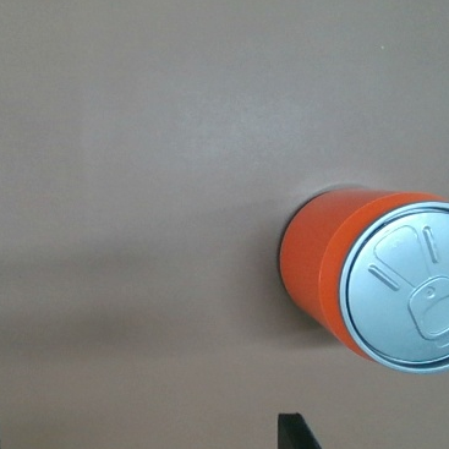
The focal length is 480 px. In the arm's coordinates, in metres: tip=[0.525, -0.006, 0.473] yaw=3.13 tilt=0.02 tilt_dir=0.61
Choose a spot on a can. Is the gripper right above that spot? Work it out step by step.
Can: pixel (403, 272)
Where the gripper would land: (165, 247)
Gap right in the picture ≈ 0.226 m
Gap up in the picture ≈ 0.000 m
Picture right, in the arm's axes = (cos(yaw), sin(yaw)) = (cos(3.13), sin(3.13)) = (-1.000, 0.012)
Picture up, in the arm's axes = (-sin(yaw), cos(yaw)) = (-0.012, -1.000)
Move = gap right × picture right + gap up × picture up = 0.226 × (-1.000, 0.012) + 0.000 × (-0.012, -1.000) = (-0.226, 0.003) m
Goal = tip + move = (0.525, -0.006) + (-0.226, 0.003) = (0.299, -0.003) m
Length of the move = √((-0.226)² + 0.003²) = 0.226 m
Lined up (within 0.02 m)? 0.226 ≥ 0.02, so no
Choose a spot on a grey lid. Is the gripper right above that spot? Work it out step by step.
Grey lid: pixel (427, 277)
Where the gripper would land: (165, 247)
Gap right in the picture ≈ 0.249 m
Gap up in the picture ≈ -0.005 m
Picture right, in the arm's axes = (cos(yaw), sin(yaw)) = (cos(3.13), sin(3.13)) = (-1.000, 0.012)
Picture up, in the arm's axes = (-sin(yaw), cos(yaw)) = (-0.012, -1.000)
Move = gap right × picture right + gap up × picture up = 0.249 × (-1.000, 0.012) + (-0.005) × (-0.012, -1.000) = (-0.249, 0.008) m
Goal = tip + move = (0.525, -0.006) + (-0.249, 0.008) = (0.276, 0.002) m
Length of the move = √((-0.249)² + 0.008²) = 0.249 m
Lined up (within 0.02 m)? 0.249 ≥ 0.02, so no
